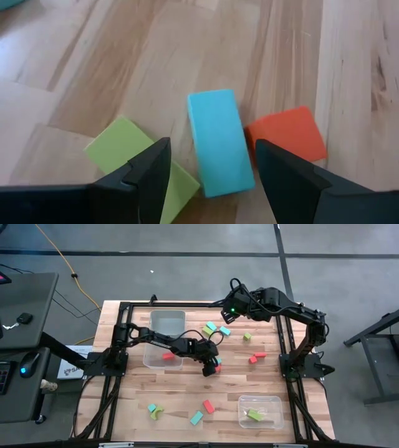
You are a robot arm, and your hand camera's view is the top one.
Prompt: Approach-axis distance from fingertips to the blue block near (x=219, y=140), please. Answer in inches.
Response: 0.3 inches.

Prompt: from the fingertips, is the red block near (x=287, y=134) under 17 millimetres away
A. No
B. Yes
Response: A

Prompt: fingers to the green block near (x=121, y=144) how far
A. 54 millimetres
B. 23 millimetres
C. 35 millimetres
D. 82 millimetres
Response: A

